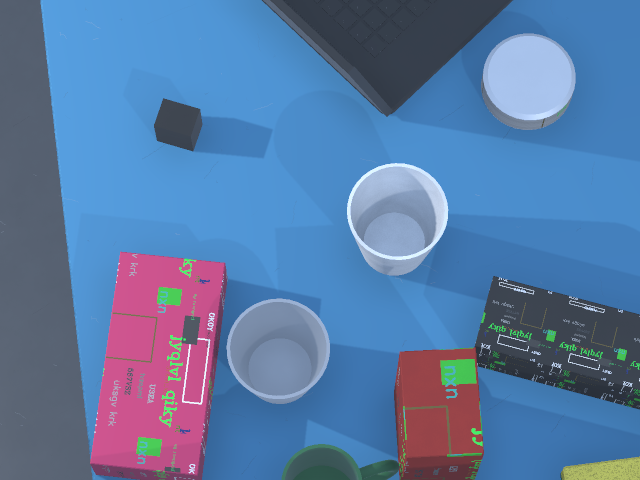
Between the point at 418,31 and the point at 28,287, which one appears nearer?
the point at 418,31

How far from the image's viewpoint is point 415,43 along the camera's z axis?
82.27 inches

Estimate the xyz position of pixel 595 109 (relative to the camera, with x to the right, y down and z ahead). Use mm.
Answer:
(256, -121, 2084)

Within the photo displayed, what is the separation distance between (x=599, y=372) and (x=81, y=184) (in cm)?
50.4

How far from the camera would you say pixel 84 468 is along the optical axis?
110.99 inches

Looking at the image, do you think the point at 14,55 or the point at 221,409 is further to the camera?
the point at 14,55

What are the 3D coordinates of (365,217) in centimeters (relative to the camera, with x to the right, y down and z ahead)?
(4.1, -2.0, 202.6)

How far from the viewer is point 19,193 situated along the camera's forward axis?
2.922 metres

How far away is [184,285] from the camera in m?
1.980

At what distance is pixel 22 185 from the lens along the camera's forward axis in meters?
2.925

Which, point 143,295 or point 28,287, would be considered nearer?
point 143,295

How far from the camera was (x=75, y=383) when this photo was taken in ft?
9.351

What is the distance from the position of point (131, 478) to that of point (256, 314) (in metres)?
0.185

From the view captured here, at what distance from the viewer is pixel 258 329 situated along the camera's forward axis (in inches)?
78.22

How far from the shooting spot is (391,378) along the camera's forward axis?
2011mm

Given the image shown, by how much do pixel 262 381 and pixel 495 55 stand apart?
0.368 metres

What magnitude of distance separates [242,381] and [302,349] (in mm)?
103
